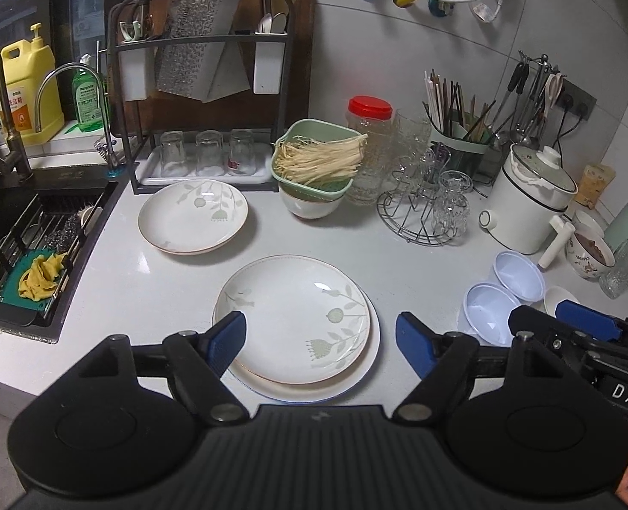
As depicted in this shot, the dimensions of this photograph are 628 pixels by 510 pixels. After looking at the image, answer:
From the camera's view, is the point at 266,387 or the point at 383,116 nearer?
the point at 266,387

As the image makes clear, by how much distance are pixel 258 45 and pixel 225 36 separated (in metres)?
0.05

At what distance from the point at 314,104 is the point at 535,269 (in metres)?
0.56

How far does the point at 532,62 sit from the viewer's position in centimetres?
51.4

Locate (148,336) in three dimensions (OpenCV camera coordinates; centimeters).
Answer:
(-21.1, 10.5, 35.9)

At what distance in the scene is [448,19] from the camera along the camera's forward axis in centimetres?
50.2

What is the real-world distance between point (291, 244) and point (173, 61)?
0.36 meters

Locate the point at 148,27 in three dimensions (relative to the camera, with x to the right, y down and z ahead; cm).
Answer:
(-26.4, -35.3, 35.7)

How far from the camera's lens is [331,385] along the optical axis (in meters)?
0.33

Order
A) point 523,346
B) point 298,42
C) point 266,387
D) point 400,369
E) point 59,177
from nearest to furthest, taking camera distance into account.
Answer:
point 523,346
point 266,387
point 400,369
point 298,42
point 59,177

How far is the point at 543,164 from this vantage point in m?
0.48

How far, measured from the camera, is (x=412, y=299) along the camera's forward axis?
0.47 m

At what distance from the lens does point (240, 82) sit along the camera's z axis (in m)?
0.46

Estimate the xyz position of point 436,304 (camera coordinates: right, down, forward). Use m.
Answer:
(0.187, 0.077, 0.463)

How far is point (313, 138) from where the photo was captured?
0.53 metres

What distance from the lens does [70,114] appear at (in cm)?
63.8

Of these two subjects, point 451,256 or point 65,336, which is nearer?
point 65,336

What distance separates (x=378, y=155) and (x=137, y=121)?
46.1 cm

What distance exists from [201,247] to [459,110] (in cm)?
60.1

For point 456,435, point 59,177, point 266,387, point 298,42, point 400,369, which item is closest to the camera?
point 456,435

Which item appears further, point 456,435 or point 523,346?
point 523,346

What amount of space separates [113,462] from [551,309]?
0.64 metres

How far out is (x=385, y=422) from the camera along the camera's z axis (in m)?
0.06
